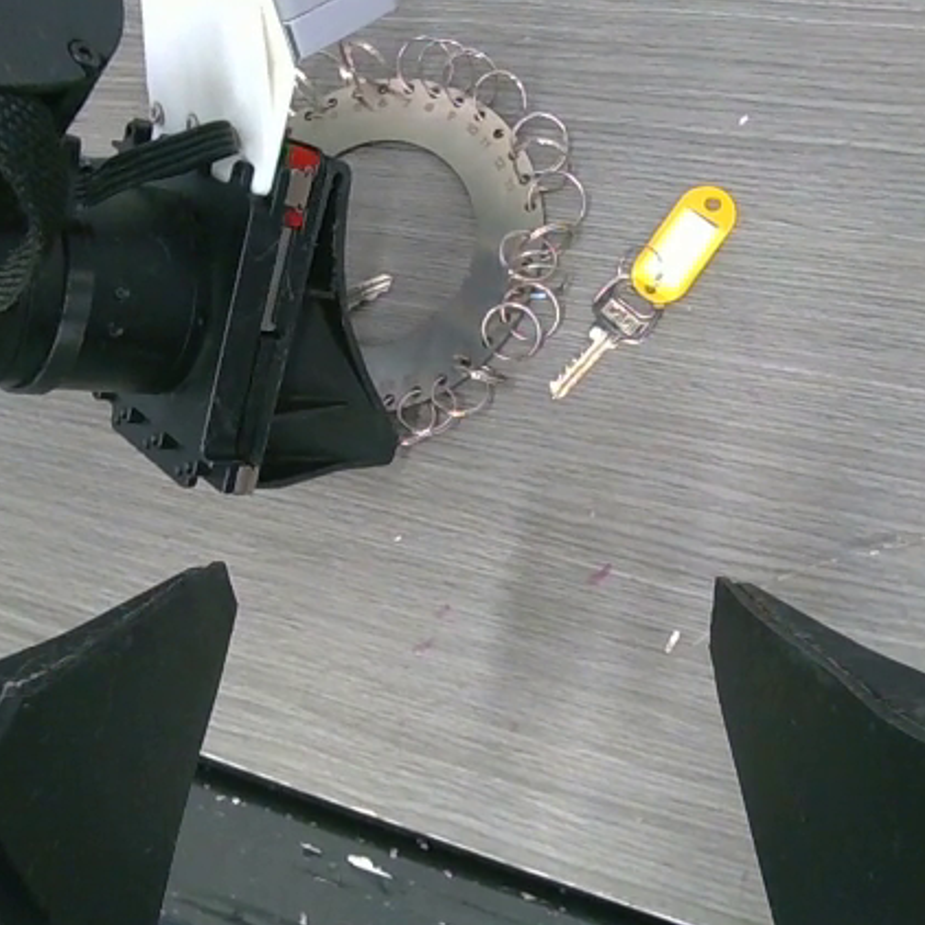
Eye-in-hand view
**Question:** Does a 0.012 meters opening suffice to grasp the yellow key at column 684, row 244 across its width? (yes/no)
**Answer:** no

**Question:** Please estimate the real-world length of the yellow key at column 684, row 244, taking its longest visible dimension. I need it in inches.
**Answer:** It measures roughly 1.9 inches.

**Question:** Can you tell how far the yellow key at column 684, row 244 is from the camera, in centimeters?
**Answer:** Approximately 31.3 centimeters.

